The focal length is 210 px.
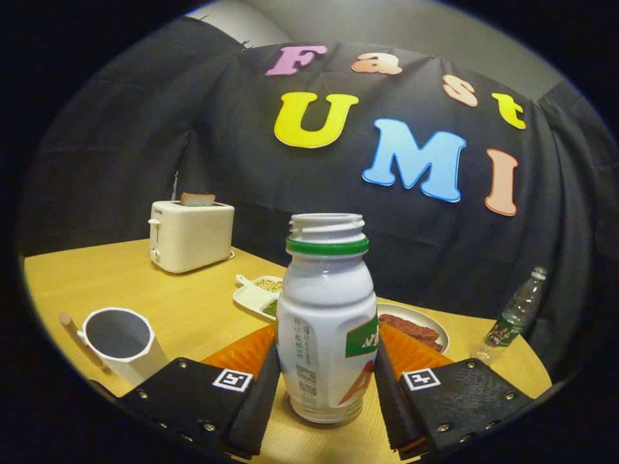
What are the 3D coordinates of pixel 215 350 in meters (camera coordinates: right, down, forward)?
(-0.133, 0.181, 0.224)

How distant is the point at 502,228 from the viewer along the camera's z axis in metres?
0.531

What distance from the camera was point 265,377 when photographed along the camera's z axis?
2.74 inches

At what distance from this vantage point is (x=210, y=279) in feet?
1.447

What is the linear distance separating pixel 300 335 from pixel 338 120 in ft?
2.621

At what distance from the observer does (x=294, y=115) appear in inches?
28.16

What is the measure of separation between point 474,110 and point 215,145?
114.2 cm

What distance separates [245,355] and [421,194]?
70.0cm

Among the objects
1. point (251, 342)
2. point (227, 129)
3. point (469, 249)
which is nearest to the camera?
point (251, 342)

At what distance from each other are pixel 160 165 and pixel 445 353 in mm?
1269

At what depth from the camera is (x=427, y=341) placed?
0.297 metres

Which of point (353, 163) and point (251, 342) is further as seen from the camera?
point (353, 163)

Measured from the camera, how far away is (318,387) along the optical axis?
0.265ft

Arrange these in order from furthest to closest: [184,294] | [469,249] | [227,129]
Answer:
[227,129] > [469,249] > [184,294]

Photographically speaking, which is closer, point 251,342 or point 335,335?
point 335,335

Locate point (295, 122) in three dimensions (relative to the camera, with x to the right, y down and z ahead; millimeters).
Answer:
(-63, -488, 716)

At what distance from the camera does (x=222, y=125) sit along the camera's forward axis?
805 mm

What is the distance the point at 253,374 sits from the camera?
0.230 ft

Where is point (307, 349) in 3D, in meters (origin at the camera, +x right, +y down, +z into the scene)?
(-0.002, 0.059, 0.080)

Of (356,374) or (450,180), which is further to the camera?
(450,180)

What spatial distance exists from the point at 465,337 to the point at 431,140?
2.337 ft

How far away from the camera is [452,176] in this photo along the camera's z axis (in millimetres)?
581

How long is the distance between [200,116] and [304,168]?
0.729 meters
